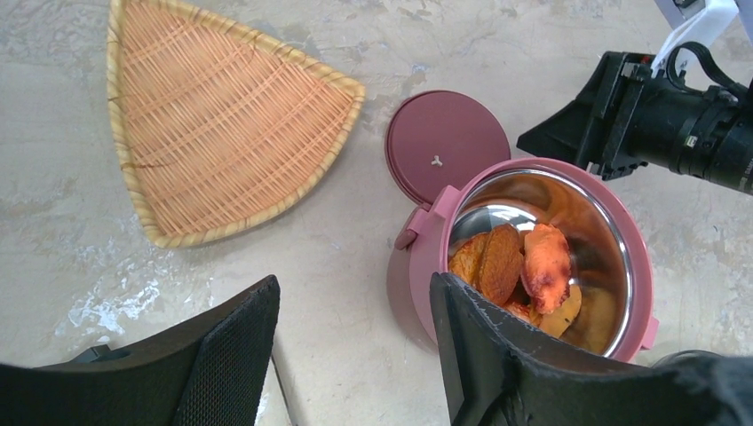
> Were the photo reflected across its horizontal midline, where would the orange woven tray seen at 233,111 end up, right or left?
left
> Which half of the frame is the better place to drop a tool that must not touch the orange woven tray seen at 233,111, right or left?
right
> Taking the dark-red disc lid seen at 446,142 as zero, is the gripper's sideways error toward the camera's right or left?
left
